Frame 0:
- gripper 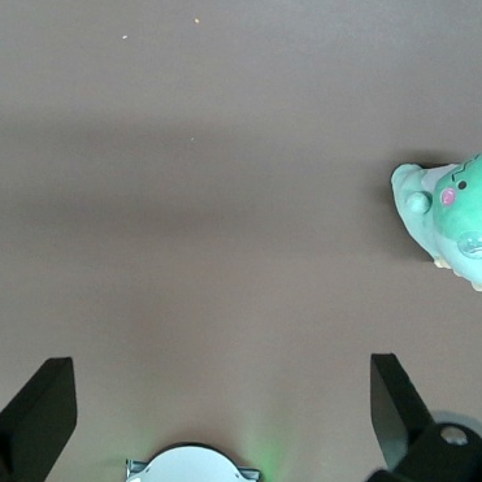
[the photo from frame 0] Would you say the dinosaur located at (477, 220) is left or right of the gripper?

Right

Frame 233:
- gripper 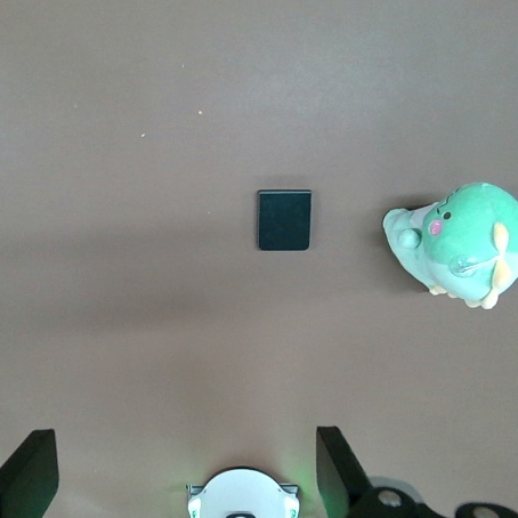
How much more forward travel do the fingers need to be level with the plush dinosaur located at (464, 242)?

11.2in

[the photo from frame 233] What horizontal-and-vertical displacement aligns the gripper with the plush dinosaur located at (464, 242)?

Right: 10.4in, then up: 2.4in

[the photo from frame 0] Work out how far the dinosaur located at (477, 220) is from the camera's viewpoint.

17.3in

